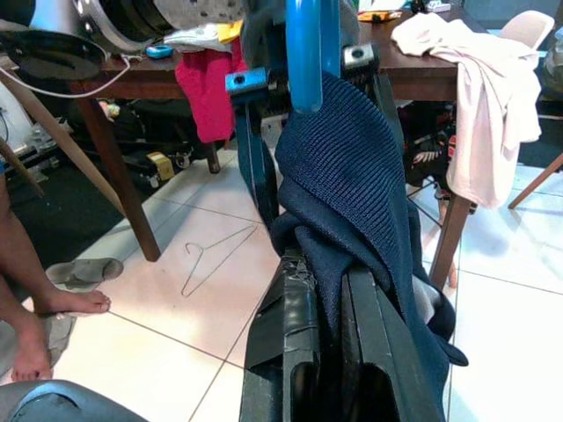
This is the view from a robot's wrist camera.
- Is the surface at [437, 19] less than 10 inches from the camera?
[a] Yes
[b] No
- b
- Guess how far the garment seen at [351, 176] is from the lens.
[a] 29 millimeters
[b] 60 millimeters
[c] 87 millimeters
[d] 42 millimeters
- c
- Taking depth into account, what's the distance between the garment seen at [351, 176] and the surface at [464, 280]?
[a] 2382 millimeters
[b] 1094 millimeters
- b
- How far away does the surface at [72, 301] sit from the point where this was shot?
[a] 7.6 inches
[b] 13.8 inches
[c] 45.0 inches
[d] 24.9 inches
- c
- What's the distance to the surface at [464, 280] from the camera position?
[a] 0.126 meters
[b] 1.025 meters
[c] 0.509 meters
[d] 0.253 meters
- b
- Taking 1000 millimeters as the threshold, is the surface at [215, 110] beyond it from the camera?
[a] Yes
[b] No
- b
